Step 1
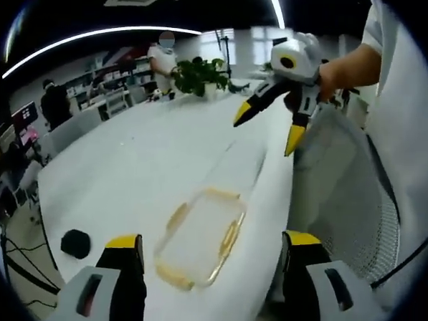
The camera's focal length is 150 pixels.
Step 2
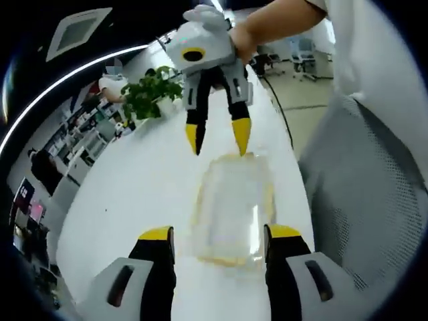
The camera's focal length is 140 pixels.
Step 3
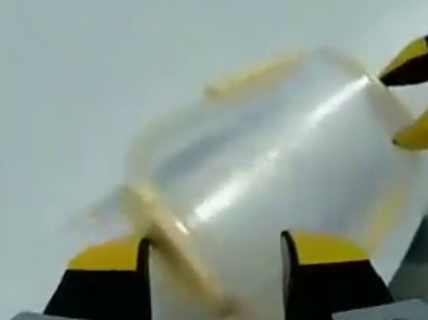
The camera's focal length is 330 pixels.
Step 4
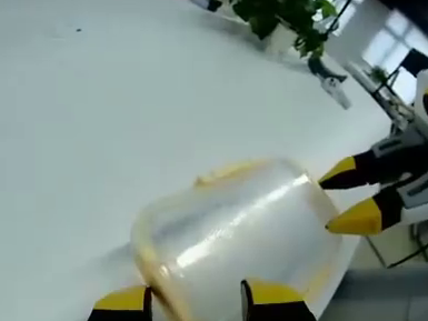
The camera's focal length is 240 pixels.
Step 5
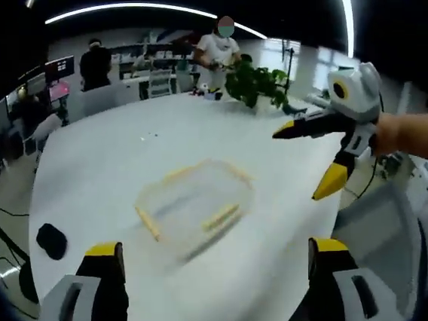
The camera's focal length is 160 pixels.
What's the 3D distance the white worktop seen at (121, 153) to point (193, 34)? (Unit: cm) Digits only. 599.7
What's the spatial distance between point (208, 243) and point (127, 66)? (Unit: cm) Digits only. 534.3
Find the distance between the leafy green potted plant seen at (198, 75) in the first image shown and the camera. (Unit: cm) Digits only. 78.3
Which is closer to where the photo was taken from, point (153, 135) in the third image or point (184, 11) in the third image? point (153, 135) in the third image
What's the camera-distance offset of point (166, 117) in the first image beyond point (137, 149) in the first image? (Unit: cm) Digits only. 23.7
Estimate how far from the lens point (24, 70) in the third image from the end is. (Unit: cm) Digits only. 20.6
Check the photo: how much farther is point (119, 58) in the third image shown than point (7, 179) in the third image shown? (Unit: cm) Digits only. 6.4
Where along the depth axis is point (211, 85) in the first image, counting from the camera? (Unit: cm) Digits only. 84.2
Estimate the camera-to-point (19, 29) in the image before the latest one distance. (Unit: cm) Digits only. 28.4
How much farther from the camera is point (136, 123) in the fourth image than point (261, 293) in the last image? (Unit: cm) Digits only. 9.9
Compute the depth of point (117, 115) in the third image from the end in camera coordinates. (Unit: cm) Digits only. 21.8
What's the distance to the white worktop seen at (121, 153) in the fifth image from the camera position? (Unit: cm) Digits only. 42.7
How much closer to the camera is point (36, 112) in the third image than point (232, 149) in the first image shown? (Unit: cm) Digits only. 24.0
